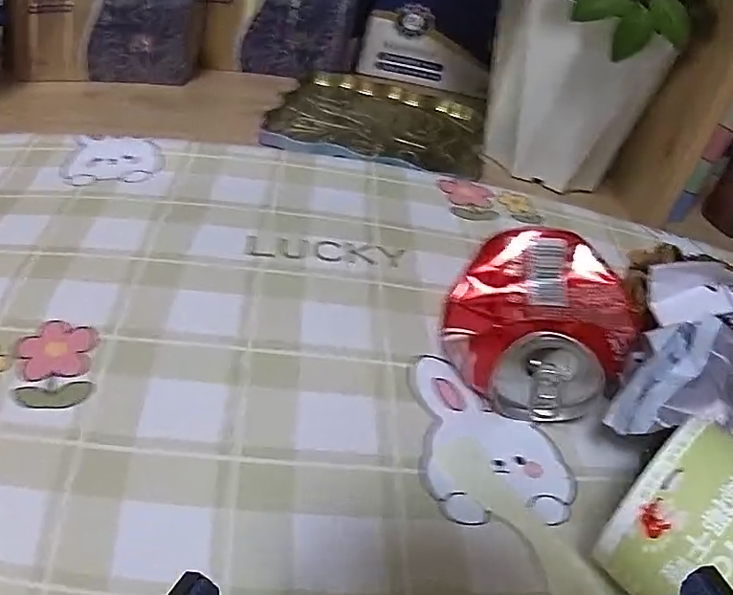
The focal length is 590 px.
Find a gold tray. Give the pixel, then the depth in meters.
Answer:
[375, 121], 0.594 meters

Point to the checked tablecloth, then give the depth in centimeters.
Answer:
(66, 462), 20.6 centimeters

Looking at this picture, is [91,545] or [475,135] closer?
[91,545]

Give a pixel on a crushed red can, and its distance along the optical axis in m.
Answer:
(535,305), 0.269 m

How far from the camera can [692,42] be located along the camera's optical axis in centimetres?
47.0

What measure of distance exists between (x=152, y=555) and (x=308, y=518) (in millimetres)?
61

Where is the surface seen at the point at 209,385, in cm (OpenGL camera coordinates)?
(-6.9, -3.7, -25.0)

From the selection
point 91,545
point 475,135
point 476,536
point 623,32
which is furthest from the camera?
point 475,135

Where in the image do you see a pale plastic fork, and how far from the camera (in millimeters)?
(573, 593), 199 millimeters

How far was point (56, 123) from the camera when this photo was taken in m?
0.498

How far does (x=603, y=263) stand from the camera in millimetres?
288

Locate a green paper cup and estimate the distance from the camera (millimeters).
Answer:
[698,526], 158 millimeters

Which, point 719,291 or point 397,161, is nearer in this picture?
point 719,291

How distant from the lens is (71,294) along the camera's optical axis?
0.915 ft

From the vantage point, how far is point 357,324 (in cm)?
30.0

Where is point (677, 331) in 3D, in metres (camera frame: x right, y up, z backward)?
(0.133, -0.011, -0.229)

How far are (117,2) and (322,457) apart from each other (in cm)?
54.5

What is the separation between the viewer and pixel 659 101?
51.9 centimetres

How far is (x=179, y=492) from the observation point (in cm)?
20.7

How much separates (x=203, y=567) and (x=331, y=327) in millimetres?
140

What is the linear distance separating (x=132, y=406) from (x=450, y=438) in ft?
0.458

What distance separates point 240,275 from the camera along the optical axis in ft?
1.031
